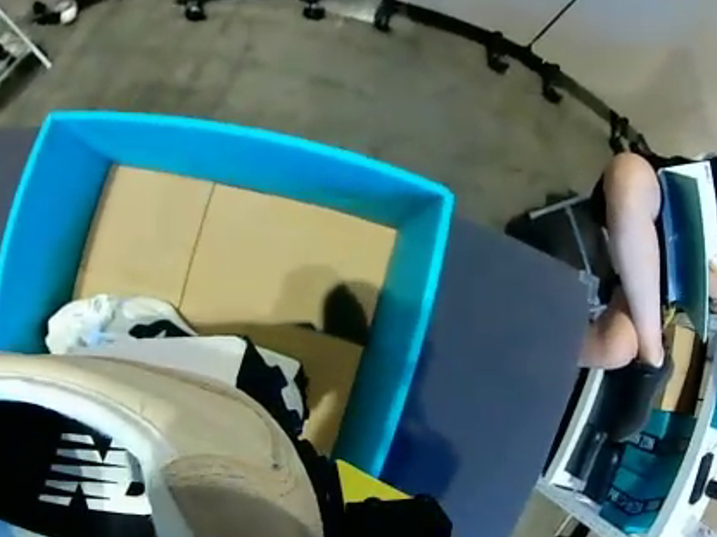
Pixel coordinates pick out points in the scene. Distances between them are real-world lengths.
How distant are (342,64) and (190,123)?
124.0 cm

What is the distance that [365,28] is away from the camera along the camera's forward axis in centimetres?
132.8

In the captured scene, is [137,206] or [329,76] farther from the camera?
[329,76]

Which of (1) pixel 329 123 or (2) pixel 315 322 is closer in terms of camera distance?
(2) pixel 315 322

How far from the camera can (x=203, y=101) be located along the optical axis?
1.155 meters

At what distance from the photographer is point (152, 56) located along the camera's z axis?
1.144 metres

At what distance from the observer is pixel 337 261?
39.7cm

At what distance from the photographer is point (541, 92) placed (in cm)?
147.8

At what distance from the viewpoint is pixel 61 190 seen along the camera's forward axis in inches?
10.86

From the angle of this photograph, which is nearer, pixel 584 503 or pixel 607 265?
pixel 584 503

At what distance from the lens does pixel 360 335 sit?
39.4 centimetres

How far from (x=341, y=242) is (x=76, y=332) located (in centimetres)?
29.8

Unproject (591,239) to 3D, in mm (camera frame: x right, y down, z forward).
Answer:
(1066, -178, 1416)

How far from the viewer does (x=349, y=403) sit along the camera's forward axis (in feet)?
1.219

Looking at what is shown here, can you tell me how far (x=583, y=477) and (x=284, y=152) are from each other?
1.503m

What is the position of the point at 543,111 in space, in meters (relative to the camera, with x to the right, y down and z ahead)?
(0.887, -0.771, 1.457)

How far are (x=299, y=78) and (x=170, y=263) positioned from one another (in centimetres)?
113.0
